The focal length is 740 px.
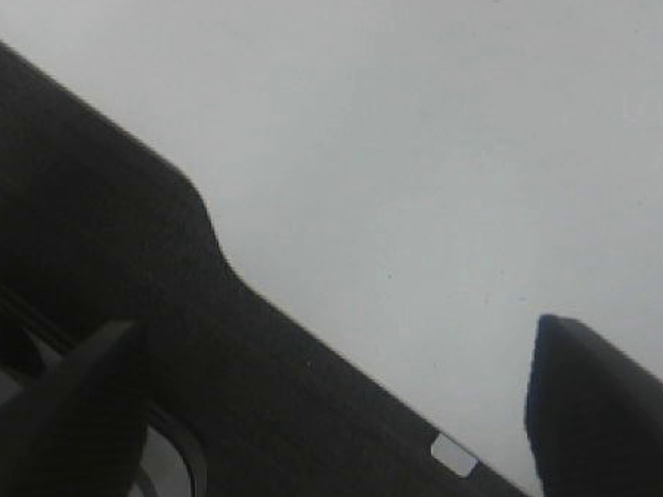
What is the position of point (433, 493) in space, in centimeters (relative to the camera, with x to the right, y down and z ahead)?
(14.8, 35.4, 111.5)

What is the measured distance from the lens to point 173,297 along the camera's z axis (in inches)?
45.10

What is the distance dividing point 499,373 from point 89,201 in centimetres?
96.2

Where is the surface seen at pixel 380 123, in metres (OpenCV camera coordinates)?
(0.023, -0.058, 0.339)

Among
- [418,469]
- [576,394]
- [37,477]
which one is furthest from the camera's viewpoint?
[418,469]

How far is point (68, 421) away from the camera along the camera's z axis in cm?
9.0

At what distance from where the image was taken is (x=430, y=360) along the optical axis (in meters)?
0.322

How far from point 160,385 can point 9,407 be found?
1079 millimetres

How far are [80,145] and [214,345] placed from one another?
1.260 ft

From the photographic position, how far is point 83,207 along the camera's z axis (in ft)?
3.812

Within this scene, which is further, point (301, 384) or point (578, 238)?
point (301, 384)

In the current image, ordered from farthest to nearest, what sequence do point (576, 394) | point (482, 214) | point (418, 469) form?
point (418, 469) > point (482, 214) > point (576, 394)

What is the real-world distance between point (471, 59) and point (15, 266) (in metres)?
0.986

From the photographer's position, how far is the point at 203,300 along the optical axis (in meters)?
1.144

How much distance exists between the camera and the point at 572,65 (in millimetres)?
348

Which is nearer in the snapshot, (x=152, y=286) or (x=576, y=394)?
(x=576, y=394)

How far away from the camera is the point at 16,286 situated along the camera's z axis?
1.145m

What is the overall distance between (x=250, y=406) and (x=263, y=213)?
0.840 metres

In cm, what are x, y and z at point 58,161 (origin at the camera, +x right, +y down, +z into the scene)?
(-43.2, -13.9, 116.9)

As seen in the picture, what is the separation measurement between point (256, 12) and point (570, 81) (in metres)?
0.154

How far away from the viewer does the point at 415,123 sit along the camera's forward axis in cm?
34.0

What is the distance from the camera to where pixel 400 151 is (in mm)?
337

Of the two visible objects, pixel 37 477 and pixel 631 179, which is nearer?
pixel 37 477
